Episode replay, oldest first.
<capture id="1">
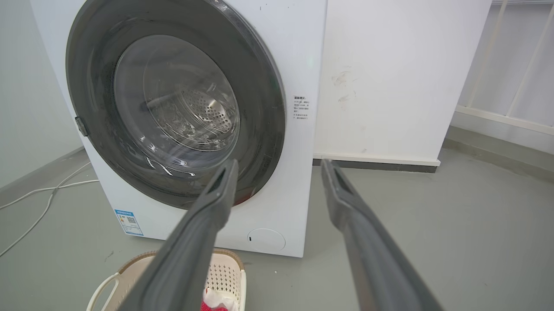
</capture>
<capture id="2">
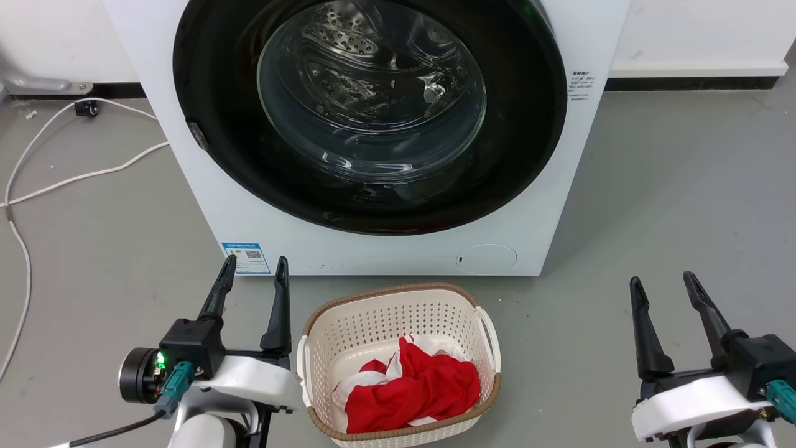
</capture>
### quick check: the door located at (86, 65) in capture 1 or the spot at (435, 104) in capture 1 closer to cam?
The door located at (86, 65) in capture 1.

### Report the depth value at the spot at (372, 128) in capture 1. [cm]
About 102.8 centimetres.

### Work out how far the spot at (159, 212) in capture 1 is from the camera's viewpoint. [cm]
About 64.5 centimetres.

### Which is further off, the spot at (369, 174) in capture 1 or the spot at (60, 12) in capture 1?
The spot at (369, 174) in capture 1.

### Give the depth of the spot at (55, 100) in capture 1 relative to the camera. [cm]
About 108.8 centimetres.

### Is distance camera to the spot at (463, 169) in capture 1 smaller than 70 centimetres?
No.

